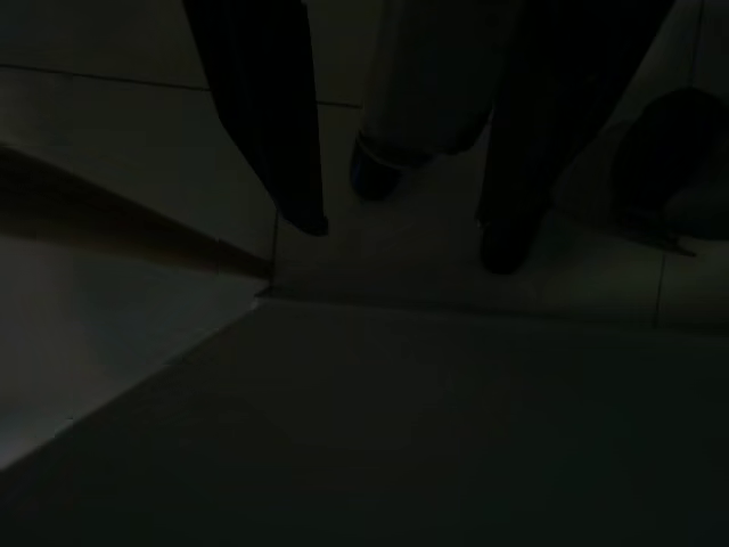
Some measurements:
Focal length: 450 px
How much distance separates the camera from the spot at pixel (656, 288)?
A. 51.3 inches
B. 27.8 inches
B
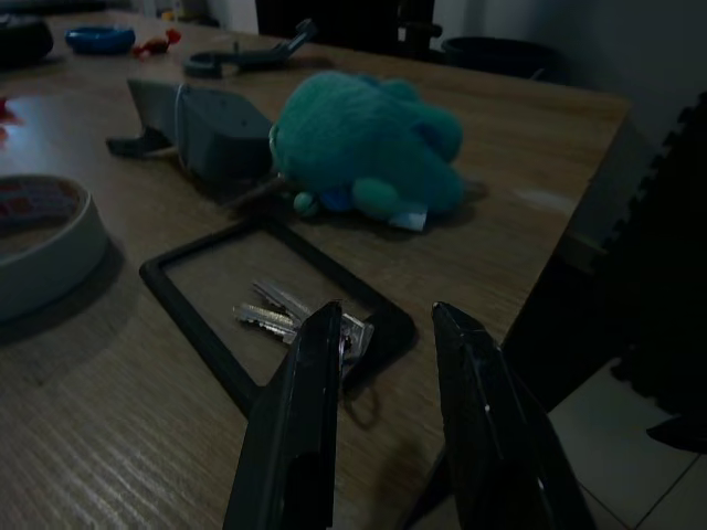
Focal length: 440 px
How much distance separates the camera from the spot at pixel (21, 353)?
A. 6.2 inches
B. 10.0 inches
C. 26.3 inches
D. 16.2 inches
A
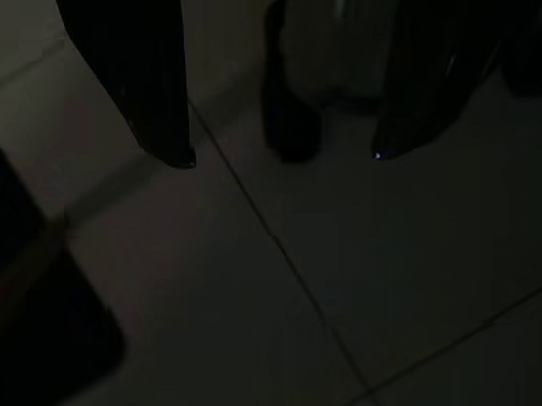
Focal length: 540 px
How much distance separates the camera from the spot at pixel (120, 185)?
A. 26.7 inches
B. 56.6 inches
A
